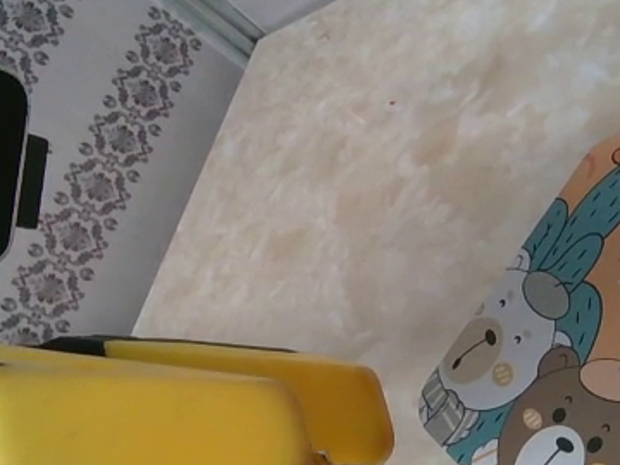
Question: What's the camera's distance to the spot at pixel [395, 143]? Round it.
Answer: Its depth is about 48 cm.

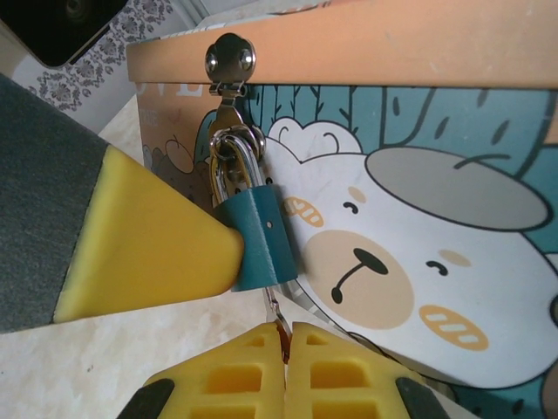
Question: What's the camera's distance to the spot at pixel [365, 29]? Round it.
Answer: Its depth is about 6 cm.

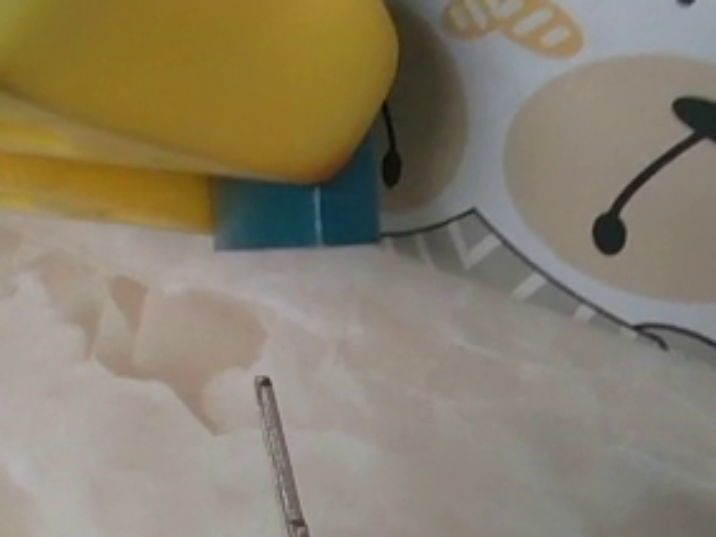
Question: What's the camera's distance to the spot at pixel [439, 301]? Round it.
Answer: Its depth is about 21 cm.

